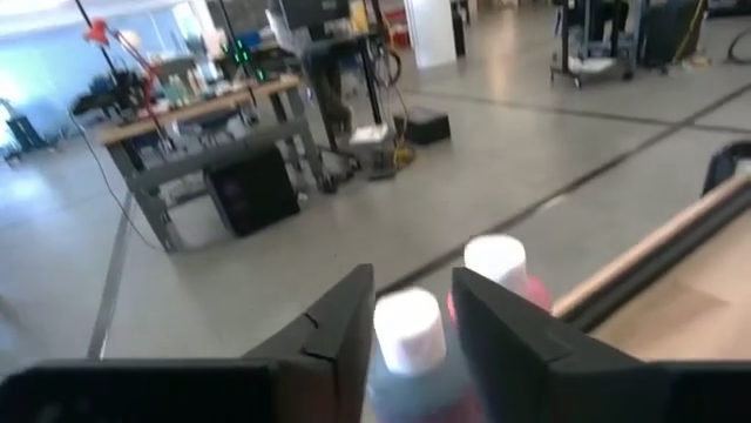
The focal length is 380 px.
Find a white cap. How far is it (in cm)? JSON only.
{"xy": [407, 323], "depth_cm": 14.7}
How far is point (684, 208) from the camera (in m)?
1.77
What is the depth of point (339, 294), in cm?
8.6
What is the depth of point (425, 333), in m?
0.14
